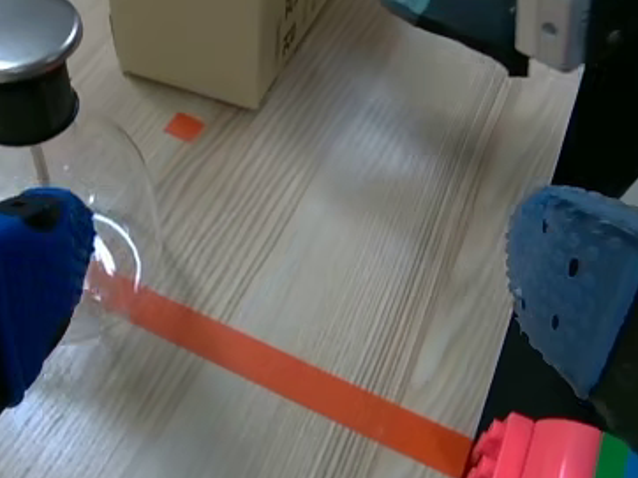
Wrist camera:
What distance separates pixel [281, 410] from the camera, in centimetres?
Approximately 31.5 centimetres.
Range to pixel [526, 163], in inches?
16.4 inches or so.
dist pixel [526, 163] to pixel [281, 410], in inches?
~8.2 inches
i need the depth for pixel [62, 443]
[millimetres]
Depth: 295 millimetres.
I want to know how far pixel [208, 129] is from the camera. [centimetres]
I'd estimate 40.9 centimetres.
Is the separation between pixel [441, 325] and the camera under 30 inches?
Yep
